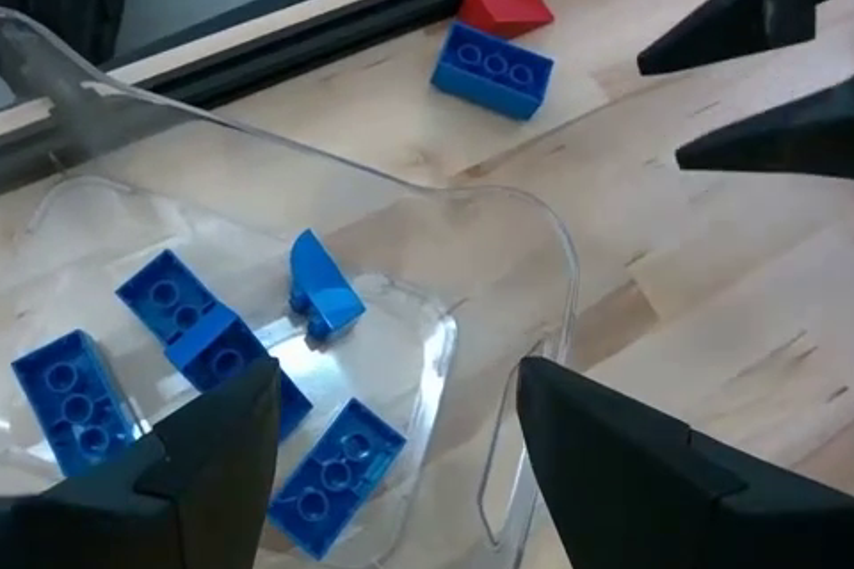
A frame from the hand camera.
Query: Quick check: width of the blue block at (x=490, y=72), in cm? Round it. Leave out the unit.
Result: 4
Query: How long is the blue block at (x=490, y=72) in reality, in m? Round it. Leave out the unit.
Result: 0.06
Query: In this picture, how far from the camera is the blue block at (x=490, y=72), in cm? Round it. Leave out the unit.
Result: 33
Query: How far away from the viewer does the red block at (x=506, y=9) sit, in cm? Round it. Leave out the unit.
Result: 35
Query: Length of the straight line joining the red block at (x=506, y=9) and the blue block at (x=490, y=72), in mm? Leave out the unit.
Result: 49
